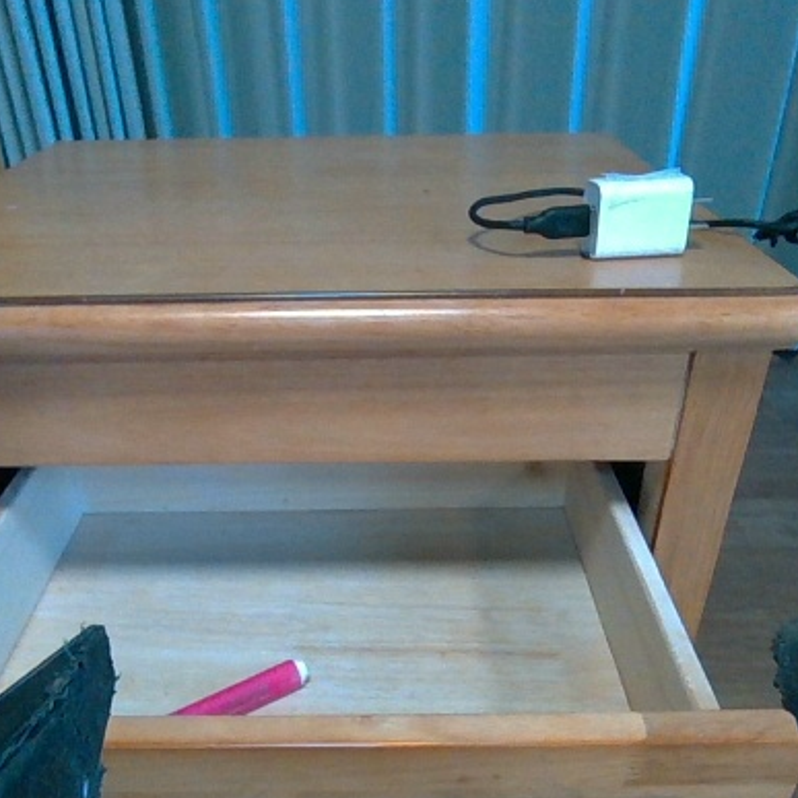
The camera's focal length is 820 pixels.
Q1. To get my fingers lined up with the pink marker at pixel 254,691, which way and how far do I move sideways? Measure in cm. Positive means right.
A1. -6.7

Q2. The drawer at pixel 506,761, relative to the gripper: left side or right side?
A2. right

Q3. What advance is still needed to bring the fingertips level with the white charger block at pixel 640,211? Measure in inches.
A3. 13.2

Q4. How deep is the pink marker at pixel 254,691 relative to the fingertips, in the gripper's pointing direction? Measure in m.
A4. 0.229

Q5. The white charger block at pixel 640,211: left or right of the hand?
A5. right

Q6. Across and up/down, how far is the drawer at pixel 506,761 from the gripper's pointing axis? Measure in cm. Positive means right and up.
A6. [3.9, -15.9]

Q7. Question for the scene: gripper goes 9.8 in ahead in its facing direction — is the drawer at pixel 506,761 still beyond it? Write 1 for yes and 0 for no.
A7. 0

